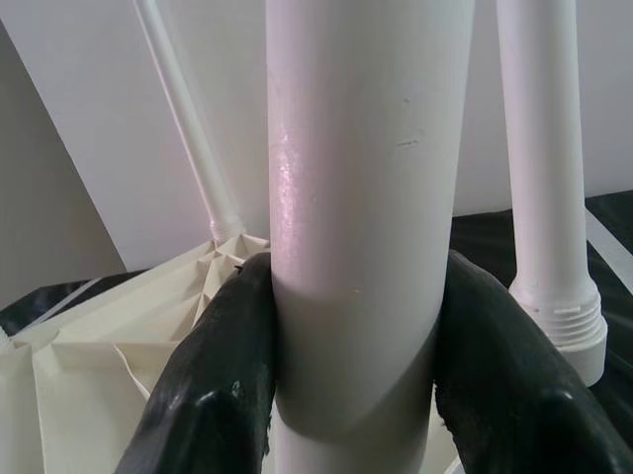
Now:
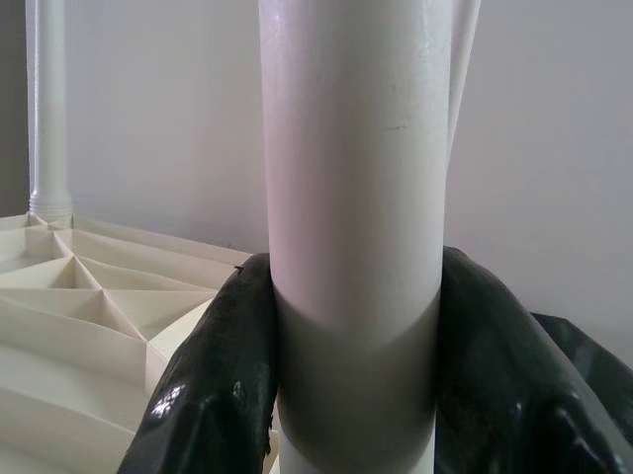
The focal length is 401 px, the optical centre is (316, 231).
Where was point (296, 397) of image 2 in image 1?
on the gripper
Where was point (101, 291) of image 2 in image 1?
hidden
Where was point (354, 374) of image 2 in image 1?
moved
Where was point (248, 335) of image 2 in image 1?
on the gripper
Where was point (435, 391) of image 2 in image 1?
on the gripper
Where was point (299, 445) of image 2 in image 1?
on the gripper
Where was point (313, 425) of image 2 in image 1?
on the gripper
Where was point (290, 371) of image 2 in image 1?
on the gripper
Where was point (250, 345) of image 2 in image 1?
on the gripper
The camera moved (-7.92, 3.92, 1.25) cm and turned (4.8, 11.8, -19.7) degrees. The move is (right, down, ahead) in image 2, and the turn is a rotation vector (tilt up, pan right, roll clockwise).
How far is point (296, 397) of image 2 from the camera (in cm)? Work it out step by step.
In image 1: it moves with the camera, so can't triangulate
Estimated depth: about 7.4 cm
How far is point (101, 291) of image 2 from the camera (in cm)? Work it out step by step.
In image 1: hidden, so can't triangulate
Estimated depth: about 28.9 cm
